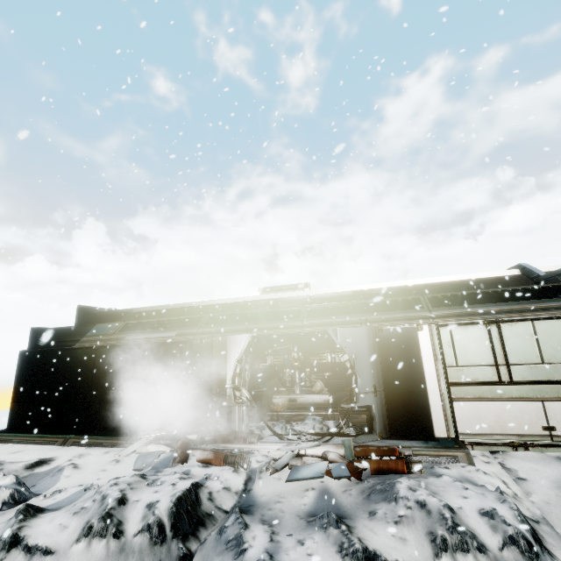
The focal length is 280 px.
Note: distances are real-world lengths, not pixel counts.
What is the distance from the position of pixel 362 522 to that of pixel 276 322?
18.1ft

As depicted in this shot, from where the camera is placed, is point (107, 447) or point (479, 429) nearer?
point (479, 429)

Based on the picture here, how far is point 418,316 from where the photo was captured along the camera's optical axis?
25.4ft

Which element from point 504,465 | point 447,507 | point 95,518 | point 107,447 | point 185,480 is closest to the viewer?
point 447,507

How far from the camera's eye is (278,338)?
1564 cm

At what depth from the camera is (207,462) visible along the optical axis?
6371mm

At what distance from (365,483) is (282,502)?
1.53 meters

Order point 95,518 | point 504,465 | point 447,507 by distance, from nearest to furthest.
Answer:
point 447,507, point 95,518, point 504,465

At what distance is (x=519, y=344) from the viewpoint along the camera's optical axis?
260 inches

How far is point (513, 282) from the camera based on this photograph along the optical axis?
29.6ft

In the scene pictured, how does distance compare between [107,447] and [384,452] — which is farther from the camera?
[107,447]

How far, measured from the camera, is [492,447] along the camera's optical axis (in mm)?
6328

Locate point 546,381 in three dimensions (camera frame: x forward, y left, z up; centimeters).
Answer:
(633, -600, -228)

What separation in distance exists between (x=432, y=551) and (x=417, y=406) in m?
3.86

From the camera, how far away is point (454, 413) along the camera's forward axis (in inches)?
263

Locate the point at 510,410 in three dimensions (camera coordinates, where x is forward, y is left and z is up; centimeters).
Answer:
(639, -524, -296)

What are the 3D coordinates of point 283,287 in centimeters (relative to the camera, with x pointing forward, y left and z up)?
(1453, -16, -39)

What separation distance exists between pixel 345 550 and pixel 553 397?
236 inches

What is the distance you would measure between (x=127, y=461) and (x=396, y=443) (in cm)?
655

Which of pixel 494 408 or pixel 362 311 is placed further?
pixel 362 311

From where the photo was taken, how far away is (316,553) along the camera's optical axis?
3.55 m

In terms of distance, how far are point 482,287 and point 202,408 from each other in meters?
9.69

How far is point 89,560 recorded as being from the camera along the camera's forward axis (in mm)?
3842
